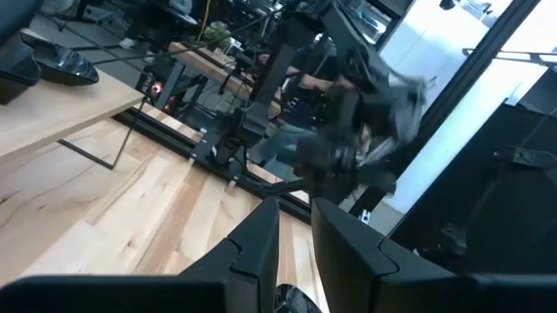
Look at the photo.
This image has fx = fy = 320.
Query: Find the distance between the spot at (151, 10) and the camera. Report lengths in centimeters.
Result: 366 cm
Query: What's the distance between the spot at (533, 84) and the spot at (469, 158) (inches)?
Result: 50 in
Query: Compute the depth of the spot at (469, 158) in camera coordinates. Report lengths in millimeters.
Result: 2870 mm
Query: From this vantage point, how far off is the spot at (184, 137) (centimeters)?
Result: 78 cm
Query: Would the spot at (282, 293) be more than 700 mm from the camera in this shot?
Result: no
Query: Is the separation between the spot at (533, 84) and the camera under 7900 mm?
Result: yes
